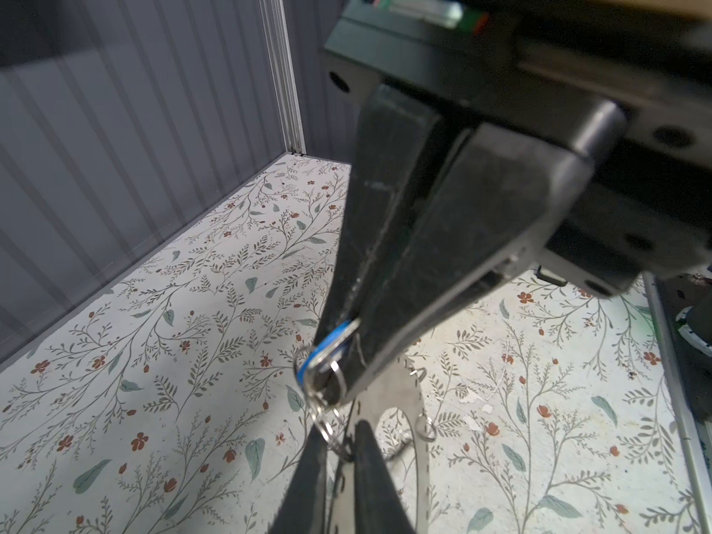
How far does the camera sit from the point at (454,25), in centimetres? Roughly 6.6 centimetres from the viewpoint.
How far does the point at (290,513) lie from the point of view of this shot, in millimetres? Approximately 61 millimetres.
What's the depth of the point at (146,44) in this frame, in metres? The camera is 0.447 metres from the point at (146,44).
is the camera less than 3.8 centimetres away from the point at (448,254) No.
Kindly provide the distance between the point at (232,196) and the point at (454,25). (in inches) Just about 24.9 inches.
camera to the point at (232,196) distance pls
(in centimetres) About 62.4 centimetres.
